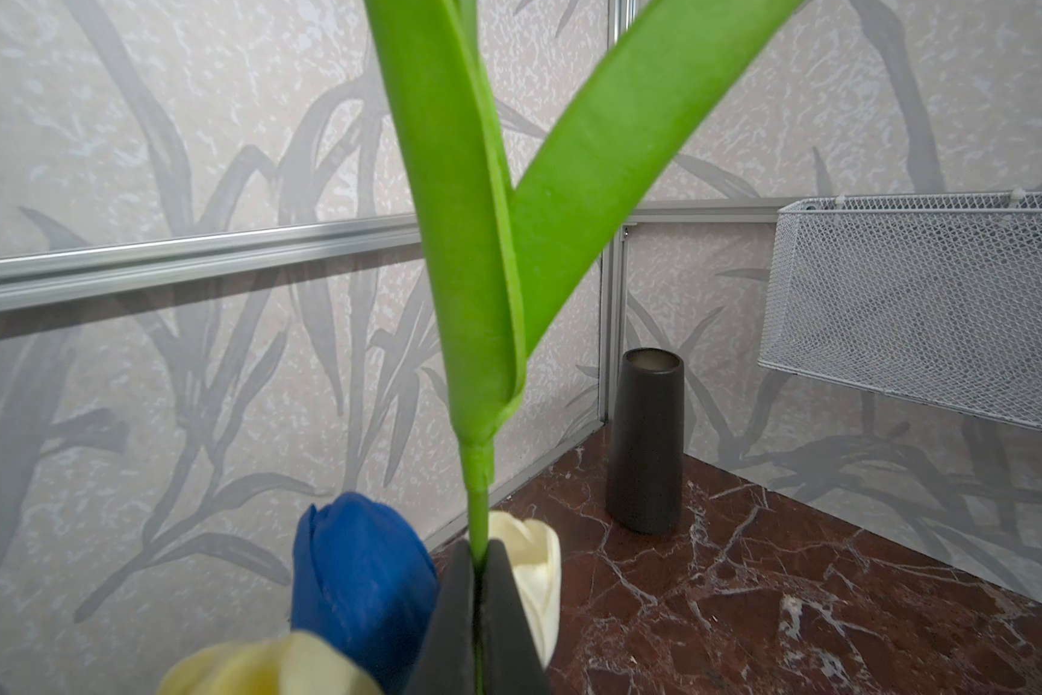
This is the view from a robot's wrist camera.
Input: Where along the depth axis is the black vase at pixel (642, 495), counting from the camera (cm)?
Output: 50.8
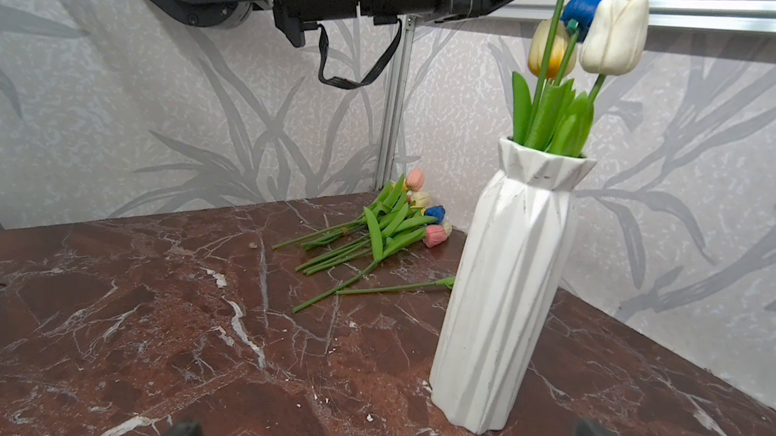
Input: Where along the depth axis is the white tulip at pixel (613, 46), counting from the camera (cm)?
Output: 22.8
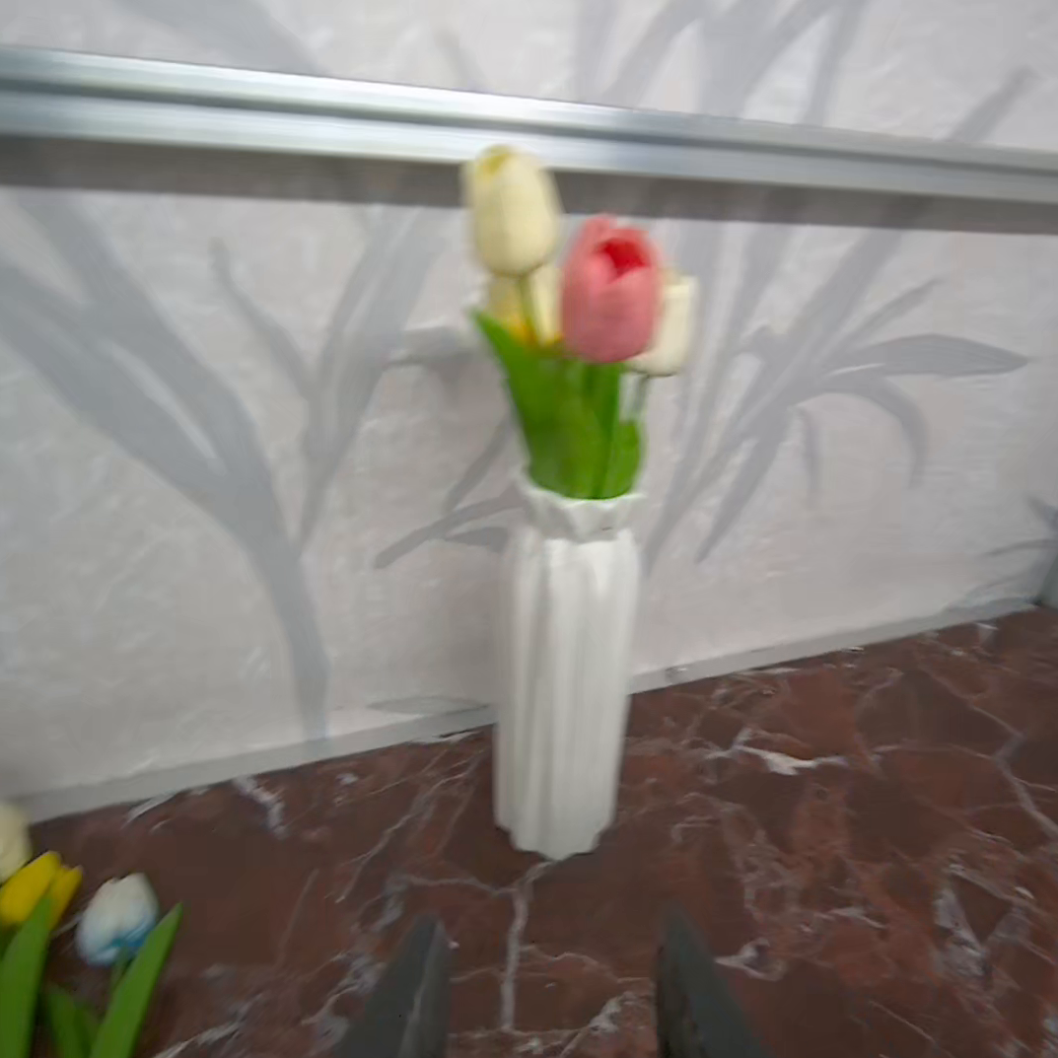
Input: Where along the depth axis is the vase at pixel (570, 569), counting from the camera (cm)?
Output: 33.6
